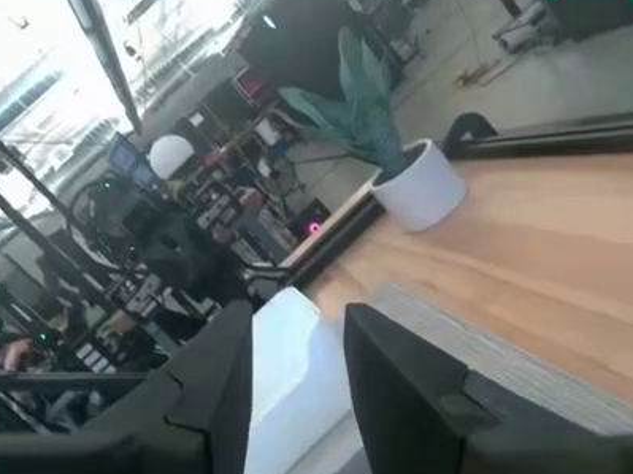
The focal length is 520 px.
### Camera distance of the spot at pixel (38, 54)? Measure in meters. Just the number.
3.8

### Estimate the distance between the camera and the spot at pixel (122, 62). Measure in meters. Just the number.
4.1

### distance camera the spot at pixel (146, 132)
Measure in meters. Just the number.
4.3

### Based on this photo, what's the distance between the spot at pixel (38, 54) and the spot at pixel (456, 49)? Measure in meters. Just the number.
3.3

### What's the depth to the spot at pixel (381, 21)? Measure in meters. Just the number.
4.3

